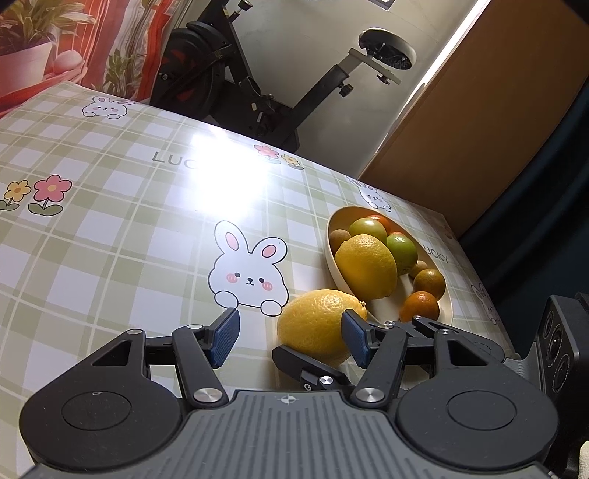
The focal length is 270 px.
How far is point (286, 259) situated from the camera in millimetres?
258

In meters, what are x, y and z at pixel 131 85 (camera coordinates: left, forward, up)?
(0.540, 0.709, 0.560)

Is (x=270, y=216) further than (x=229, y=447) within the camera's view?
Yes

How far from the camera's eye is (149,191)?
0.232 m

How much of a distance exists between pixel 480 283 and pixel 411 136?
355mm

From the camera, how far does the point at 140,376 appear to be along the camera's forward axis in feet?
0.205

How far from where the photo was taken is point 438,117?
49.5 centimetres

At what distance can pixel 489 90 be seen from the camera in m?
0.408

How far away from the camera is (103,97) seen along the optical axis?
30.5 cm

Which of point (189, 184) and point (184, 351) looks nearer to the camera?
point (184, 351)

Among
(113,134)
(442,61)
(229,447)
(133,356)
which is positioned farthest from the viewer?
(442,61)

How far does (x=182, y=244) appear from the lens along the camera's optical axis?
0.700 feet

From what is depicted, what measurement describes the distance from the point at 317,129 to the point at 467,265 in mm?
972

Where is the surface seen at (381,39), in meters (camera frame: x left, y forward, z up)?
(-0.264, 0.581, 0.593)

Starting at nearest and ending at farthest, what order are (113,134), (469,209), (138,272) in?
1. (138,272)
2. (113,134)
3. (469,209)

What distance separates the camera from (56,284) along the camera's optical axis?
5.39 inches

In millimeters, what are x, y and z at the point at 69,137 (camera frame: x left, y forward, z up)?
(250, 220, 127)

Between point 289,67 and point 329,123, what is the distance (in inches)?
12.96

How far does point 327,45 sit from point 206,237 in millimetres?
1149

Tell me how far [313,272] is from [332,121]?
1.114 meters

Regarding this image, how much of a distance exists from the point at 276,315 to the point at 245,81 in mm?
742

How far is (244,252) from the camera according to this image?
0.240 meters

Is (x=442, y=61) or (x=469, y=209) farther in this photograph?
(x=469, y=209)
